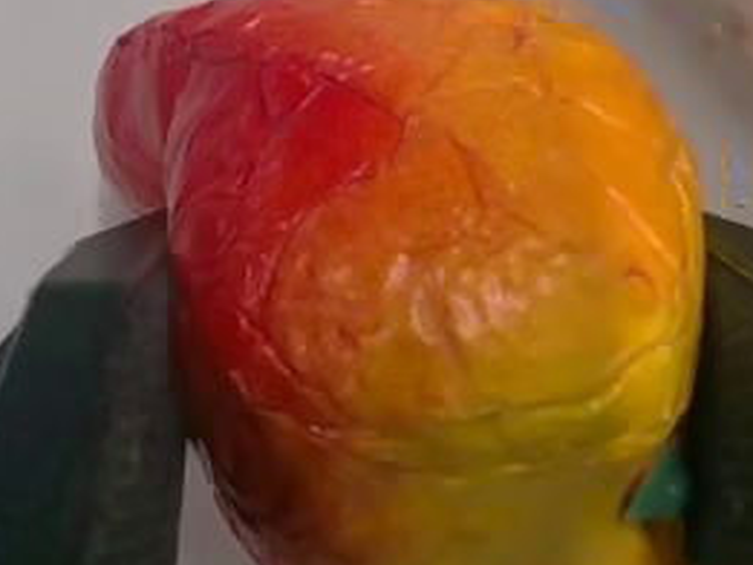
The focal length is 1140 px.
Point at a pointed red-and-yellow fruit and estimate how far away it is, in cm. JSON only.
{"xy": [425, 307], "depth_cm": 7.1}
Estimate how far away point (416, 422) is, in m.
0.071
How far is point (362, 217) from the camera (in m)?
0.075
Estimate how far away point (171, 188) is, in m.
0.089
